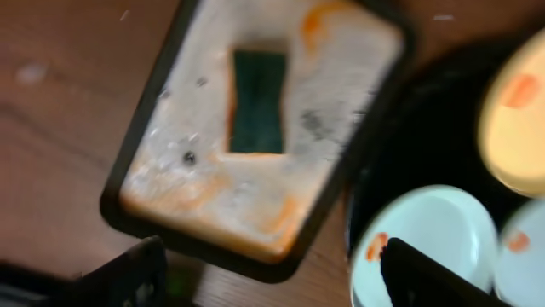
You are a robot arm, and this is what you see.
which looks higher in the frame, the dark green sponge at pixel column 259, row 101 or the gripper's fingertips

the dark green sponge at pixel column 259, row 101

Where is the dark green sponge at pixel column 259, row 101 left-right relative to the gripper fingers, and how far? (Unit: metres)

left 0.013m

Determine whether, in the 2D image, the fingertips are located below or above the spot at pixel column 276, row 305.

above

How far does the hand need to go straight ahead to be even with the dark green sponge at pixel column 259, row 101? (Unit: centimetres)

about 17.1cm

